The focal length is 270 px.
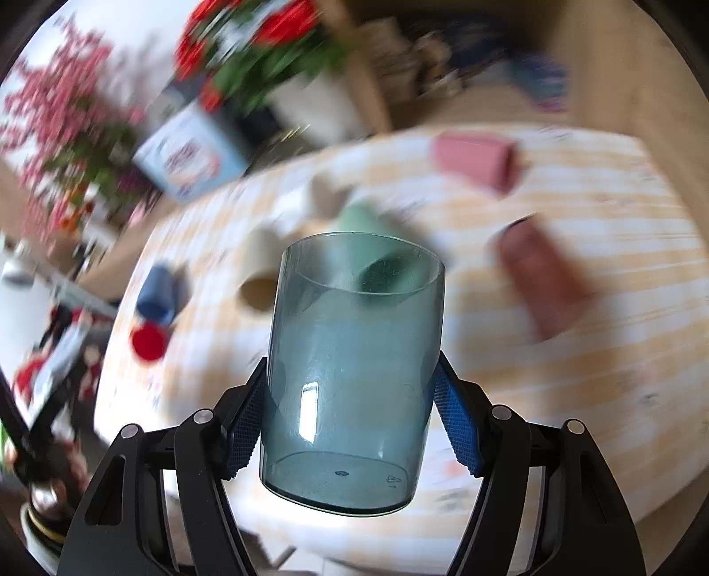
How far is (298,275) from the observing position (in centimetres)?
9.4

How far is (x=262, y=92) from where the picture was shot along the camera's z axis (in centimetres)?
31.8

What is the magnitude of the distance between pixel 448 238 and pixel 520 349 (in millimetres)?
142

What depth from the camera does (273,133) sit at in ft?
2.14

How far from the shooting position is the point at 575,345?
18.2 centimetres

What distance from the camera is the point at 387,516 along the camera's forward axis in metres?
0.17

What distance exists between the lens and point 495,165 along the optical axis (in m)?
0.24

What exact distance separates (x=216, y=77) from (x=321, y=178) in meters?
0.23

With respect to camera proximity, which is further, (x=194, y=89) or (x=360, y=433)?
(x=194, y=89)

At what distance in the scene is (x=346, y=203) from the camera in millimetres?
367

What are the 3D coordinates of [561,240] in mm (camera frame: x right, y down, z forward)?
(231, -59, 229)

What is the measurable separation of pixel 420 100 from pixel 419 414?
655 millimetres

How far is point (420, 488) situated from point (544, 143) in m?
0.48

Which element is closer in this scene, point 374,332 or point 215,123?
point 374,332

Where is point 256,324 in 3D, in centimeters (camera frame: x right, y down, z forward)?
(-11.4, 3.7, 32.1)

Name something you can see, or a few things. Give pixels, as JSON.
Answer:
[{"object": "clear blue-grey cup", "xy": [355, 368]}]

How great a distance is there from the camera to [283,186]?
1.471 ft
